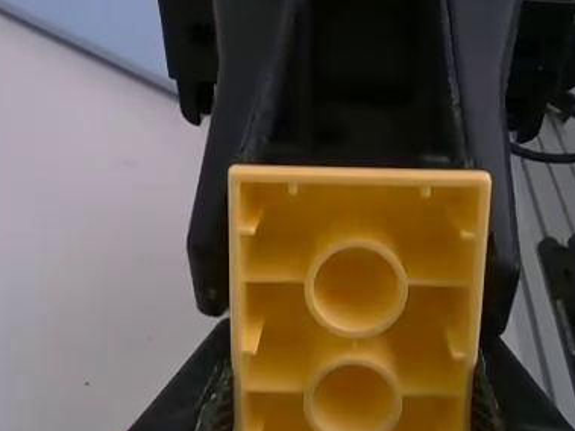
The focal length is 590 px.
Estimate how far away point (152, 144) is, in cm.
44.3
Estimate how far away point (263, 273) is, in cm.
7.5
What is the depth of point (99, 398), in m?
0.282
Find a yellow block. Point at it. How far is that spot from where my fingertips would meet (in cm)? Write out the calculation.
Where the fingertips would meet: at (342, 352), depth ≈ 9.5 cm
Yellow block: at (358, 336), depth ≈ 7.5 cm
Forward = object depth - fingertip depth = 7.5 - 9.5 = -2.0 cm
Right of the fingertips ≈ 0.2 cm
Down from the fingertips ≈ -0.9 cm
Straight-line distance = √(forward² + right² + down²) = √((-2.0)² + 0.2² + (-0.9)²) = 2.2 cm
